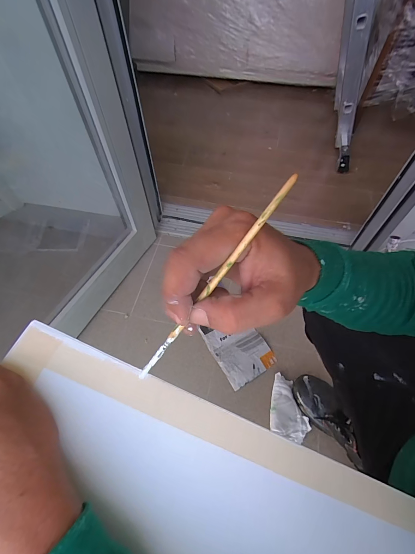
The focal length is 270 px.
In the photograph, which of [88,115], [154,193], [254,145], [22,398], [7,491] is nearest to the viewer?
[7,491]

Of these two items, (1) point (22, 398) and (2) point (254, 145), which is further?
(2) point (254, 145)

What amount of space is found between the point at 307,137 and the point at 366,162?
0.297m

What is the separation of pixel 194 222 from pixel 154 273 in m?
0.265

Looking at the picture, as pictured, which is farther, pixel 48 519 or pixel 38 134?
pixel 38 134

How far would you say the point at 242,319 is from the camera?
168 millimetres

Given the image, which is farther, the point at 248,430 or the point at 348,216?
the point at 348,216

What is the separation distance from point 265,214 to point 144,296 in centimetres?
83.0

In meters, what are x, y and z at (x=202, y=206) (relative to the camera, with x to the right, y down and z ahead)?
(-0.021, -0.287, 1.116)

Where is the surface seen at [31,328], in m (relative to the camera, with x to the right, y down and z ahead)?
(-0.127, 0.037, 0.196)

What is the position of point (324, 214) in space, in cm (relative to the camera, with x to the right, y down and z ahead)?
(45.1, -24.1, 105.3)

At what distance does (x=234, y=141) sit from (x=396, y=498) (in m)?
1.363

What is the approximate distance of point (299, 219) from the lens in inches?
41.76

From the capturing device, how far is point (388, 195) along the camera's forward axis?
0.765m

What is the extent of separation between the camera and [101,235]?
109.4cm

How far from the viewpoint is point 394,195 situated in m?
0.744

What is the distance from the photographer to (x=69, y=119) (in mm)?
719

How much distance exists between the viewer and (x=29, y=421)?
6.06 inches

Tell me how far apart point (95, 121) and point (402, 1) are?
3.174ft

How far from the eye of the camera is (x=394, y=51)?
91.1 cm

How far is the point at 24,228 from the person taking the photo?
1.132 metres

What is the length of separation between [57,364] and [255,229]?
16.6 centimetres

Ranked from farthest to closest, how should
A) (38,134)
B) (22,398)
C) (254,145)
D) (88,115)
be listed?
(254,145) → (38,134) → (88,115) → (22,398)
